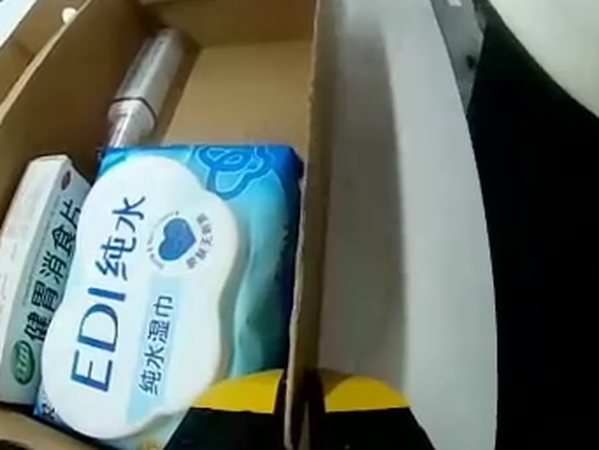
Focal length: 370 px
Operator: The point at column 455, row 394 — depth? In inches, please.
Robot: about 5.8 in
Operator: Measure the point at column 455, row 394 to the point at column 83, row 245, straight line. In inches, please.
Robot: about 6.8 in
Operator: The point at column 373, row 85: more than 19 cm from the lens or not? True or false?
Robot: true
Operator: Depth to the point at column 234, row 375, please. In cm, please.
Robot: about 11.2 cm
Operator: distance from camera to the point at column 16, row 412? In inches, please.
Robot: about 4.3 in
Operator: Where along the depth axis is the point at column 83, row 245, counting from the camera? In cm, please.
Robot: about 13.1 cm
